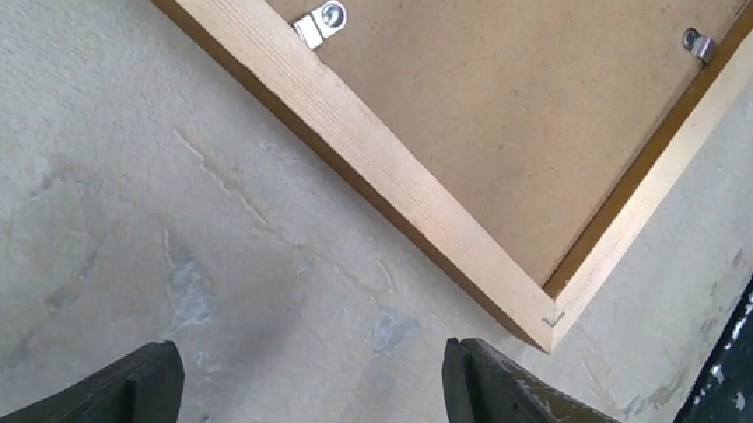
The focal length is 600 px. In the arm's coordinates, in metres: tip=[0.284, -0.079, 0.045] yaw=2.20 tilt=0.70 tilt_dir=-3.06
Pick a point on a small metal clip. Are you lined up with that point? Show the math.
Small metal clip: at (324, 21)
Where the gripper would land if lowered straight down: (273, 309)
Error right in the image ≈ 0.012 m
Error up in the image ≈ 0.080 m
Image right, in the arm's axes = (cos(yaw), sin(yaw)) = (cos(2.20), sin(2.20)) = (-0.589, 0.808)
Image up, in the arm's axes = (-sin(yaw), cos(yaw)) = (-0.808, -0.589)
Move = error right × image right + error up × image up = 0.012 × (-0.589, 0.808) + 0.080 × (-0.808, -0.589) = (-0.072, -0.037) m
New position = tip + move = (0.284, -0.079) + (-0.072, -0.037) = (0.212, -0.116) m
Length of the move = √((-0.072)² + (-0.037)²) = 0.081 m
Lined up (within 0.02 m)? 0.081 ≥ 0.02, so no
